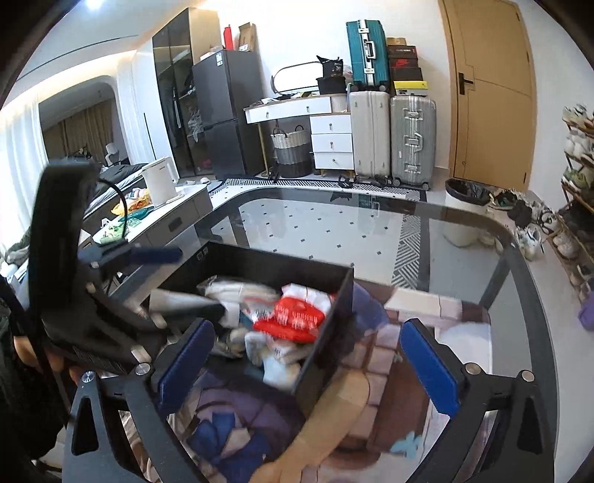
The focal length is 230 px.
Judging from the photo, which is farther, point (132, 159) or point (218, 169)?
point (132, 159)

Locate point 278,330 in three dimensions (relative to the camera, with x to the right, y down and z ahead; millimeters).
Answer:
(-24, 59, 178)

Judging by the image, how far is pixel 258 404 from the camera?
16.9cm

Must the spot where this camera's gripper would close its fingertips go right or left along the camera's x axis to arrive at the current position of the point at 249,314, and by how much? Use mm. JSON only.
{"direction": "left", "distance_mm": 57}

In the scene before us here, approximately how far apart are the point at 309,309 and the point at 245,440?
0.132 m

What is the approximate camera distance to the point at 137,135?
7.684 ft

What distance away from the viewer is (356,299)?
259 millimetres

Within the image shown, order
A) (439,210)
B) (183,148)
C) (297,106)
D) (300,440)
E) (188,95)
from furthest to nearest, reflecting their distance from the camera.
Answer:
(183,148)
(188,95)
(297,106)
(439,210)
(300,440)

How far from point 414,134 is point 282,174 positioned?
1.245 metres

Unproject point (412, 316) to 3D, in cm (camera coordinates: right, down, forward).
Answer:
(11.5, 6.5, 22.8)

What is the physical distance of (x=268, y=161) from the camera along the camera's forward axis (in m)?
2.254

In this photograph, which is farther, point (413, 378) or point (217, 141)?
point (217, 141)

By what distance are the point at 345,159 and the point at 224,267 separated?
1739 mm

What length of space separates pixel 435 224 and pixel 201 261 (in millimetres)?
413

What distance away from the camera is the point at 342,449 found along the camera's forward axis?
131mm

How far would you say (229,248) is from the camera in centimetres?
24.4

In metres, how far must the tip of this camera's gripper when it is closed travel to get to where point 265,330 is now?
0.066

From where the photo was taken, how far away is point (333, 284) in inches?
8.18

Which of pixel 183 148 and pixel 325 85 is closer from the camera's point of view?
pixel 325 85

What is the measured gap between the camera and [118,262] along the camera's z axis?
5.68 inches

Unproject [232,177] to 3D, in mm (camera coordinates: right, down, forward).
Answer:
(-821, -865, 2281)

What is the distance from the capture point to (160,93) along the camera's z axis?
6.166 ft

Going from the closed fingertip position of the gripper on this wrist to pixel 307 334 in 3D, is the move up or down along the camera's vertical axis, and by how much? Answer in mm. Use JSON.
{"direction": "down", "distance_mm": 25}

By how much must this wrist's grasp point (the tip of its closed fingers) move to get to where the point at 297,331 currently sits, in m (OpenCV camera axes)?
(-0.009, 0.023, 0.046)

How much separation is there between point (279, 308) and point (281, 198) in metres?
0.408

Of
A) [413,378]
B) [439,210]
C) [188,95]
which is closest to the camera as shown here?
[413,378]

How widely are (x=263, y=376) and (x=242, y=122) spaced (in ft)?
7.528
